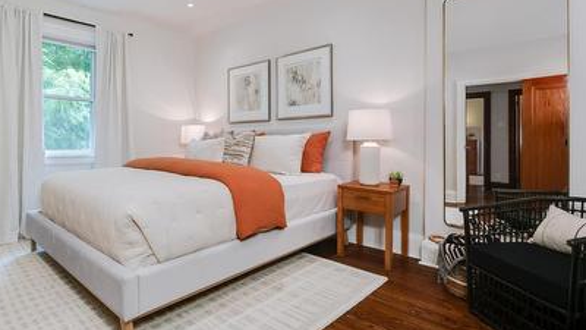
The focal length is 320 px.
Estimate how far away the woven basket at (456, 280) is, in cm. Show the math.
Edge pixels: (460, 265), (460, 298)
Actual size: about 20.8 cm
Size in pixels = 298 - 265 = 33 px
Depth = focal length * actual size / size in pixels = 320 * 20.8 / 33 = 201.7 cm
